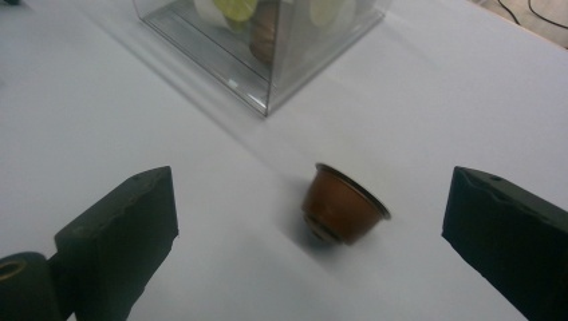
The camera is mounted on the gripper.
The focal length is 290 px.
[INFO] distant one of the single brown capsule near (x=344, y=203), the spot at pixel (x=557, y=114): spot at pixel (x=557, y=114)
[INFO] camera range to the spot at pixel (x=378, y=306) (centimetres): 17.2
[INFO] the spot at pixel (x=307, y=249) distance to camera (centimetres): 18.3
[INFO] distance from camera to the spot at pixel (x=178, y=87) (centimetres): 23.0
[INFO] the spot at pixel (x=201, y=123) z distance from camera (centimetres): 21.6
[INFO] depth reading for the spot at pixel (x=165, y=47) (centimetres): 24.9
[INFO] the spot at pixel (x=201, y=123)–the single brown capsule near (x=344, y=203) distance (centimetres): 12.3
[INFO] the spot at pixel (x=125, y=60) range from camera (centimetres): 23.7
